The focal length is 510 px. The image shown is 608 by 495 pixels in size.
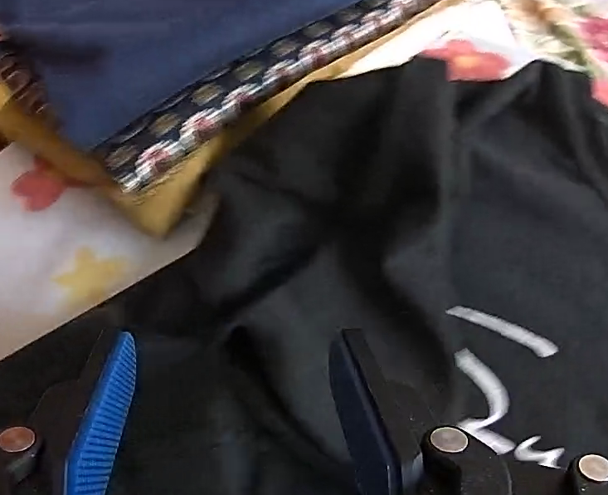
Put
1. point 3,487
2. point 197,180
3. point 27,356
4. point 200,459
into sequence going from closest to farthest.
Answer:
point 3,487 → point 200,459 → point 27,356 → point 197,180

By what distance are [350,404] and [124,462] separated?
0.266 ft

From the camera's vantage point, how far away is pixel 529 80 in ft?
0.749

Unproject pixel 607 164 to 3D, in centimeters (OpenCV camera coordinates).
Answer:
(13.7, -3.4, 19.9)

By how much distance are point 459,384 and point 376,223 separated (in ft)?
0.204

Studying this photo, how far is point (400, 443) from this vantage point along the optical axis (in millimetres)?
80

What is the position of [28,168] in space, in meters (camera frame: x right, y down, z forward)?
(-0.144, -0.041, 0.241)

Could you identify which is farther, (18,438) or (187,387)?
(187,387)

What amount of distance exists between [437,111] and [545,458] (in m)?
0.121

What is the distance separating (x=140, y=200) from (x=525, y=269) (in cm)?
14.4

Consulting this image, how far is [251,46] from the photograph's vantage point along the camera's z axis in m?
0.185

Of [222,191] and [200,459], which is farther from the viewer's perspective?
[222,191]

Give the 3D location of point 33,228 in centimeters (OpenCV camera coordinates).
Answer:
(-12.2, -0.7, 21.0)

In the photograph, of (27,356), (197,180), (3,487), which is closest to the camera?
(3,487)

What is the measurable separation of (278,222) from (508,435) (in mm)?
106

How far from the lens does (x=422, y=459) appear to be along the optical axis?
3.05 inches

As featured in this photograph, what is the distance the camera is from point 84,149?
6.72 inches

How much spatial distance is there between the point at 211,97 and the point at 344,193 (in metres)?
0.060

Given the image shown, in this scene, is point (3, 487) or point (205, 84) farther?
point (205, 84)

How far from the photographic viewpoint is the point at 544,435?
0.135 m

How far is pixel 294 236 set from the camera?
7.24 inches

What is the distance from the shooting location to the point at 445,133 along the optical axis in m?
0.175

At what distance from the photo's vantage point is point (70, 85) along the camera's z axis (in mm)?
160
